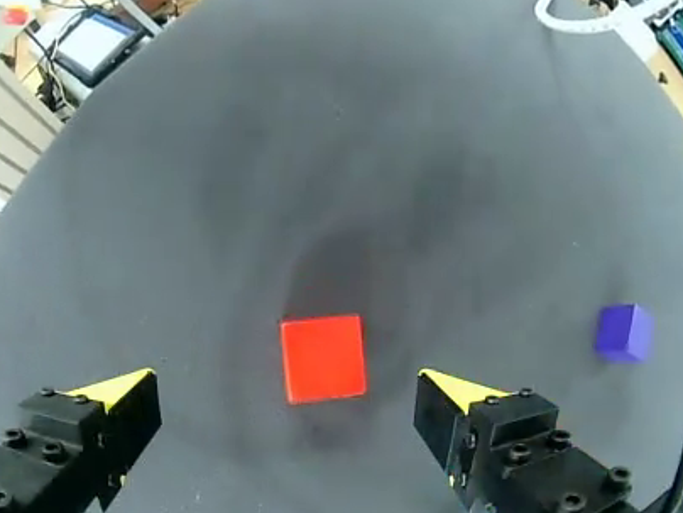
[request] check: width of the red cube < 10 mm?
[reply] No.
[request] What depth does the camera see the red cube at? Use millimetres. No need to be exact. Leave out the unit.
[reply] 126
